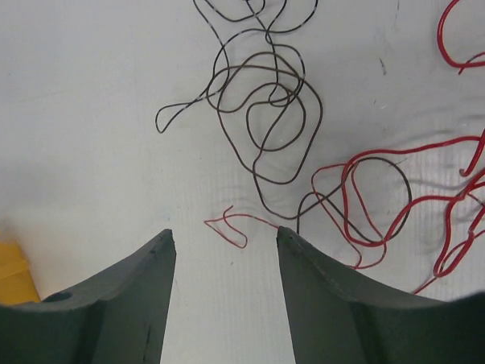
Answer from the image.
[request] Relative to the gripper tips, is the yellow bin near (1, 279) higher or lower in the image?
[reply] Lower.
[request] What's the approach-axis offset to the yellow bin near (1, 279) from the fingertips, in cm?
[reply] 8.9 cm.
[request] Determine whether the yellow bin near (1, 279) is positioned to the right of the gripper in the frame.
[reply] No.
